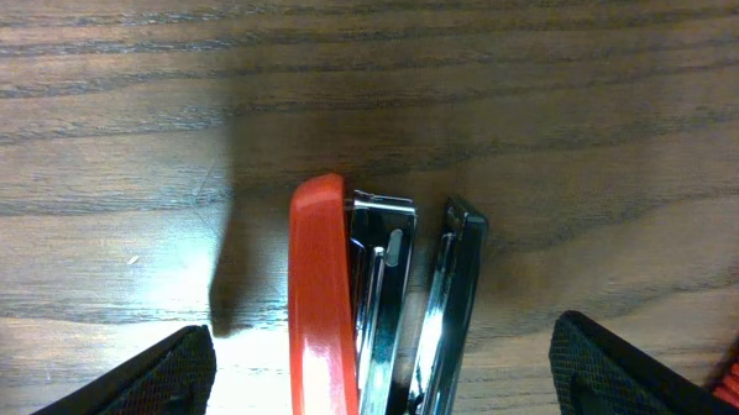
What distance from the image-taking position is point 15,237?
0.320 ft

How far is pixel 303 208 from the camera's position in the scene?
7.9cm

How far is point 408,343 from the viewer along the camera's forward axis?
108mm

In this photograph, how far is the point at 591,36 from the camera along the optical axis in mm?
88

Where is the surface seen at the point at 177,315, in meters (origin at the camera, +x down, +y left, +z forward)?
(0.028, 0.050, 0.104)

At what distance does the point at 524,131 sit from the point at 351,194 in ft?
0.14

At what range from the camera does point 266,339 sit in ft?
0.35

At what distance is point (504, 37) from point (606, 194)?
0.05 metres

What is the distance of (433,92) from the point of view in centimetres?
9.0

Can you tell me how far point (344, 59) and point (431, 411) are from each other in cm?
8.5

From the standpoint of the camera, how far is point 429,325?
0.10 metres

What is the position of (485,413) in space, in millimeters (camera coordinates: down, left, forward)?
(59, -33, 115)

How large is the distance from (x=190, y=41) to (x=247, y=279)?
0.06 metres

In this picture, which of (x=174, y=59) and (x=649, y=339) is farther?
(x=649, y=339)

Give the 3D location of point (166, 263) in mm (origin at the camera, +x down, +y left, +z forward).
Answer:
(14, 51, 100)

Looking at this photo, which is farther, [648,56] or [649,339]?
[649,339]

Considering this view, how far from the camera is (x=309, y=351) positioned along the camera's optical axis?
8.2 centimetres

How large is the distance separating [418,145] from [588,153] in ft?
0.13

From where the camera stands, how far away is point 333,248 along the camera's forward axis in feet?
0.26

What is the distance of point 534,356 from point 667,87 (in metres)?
0.07
